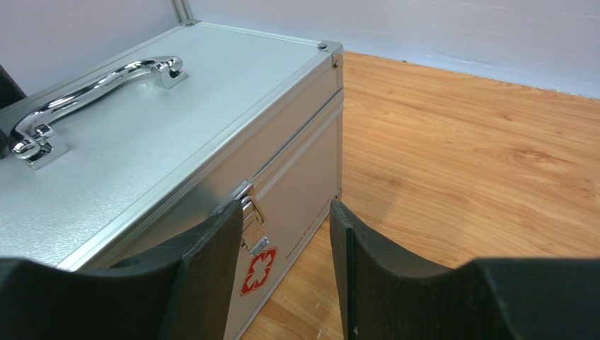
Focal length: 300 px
the surface at (145,178) or the surface at (149,88) in front: the surface at (145,178)
camera range gap the surface at (162,27) over the surface at (267,52): 0.533 metres
the surface at (574,44) ↔ the surface at (149,88) distance: 0.508 metres
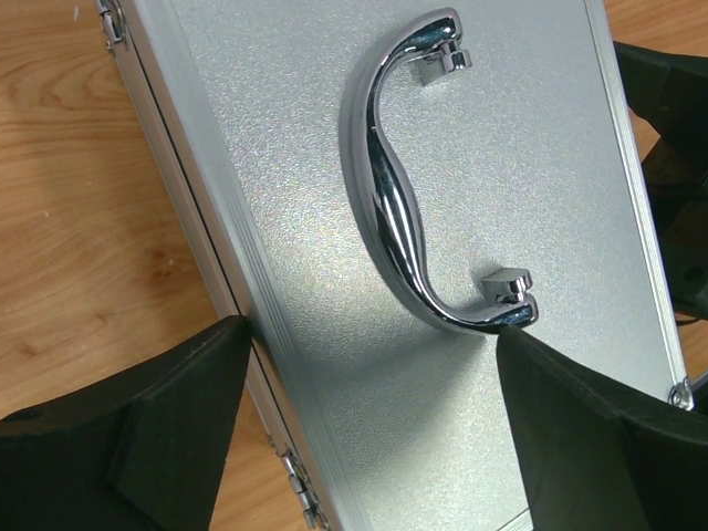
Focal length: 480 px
the surface at (237,427) or the surface at (472,224) in front: the surface at (472,224)
the surface at (472,224) ↔ the surface at (83,44) distance: 0.226 metres
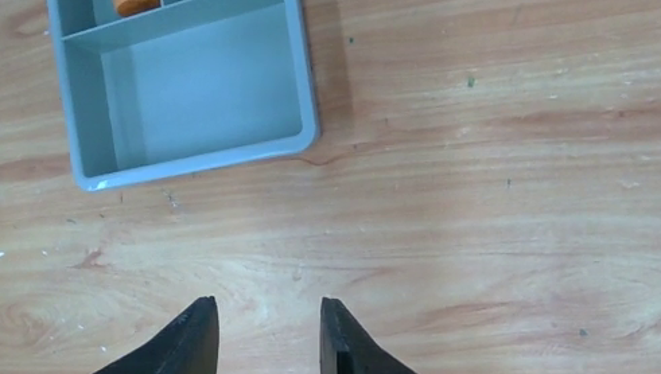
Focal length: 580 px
the surface at (16,223) ↔ the surface at (253,131) distance: 0.179 metres
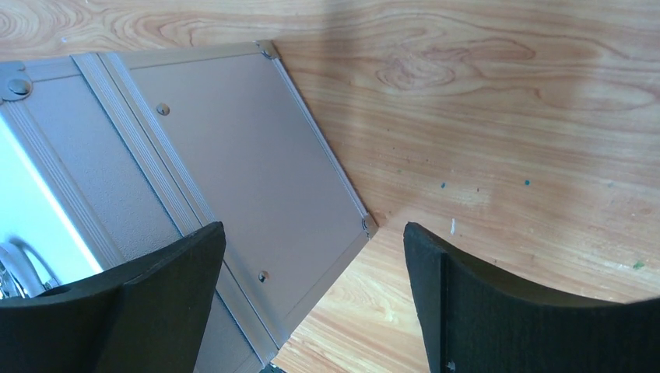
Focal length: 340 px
the surface at (342,349) ↔ the surface at (224,186) distance: 0.238 metres
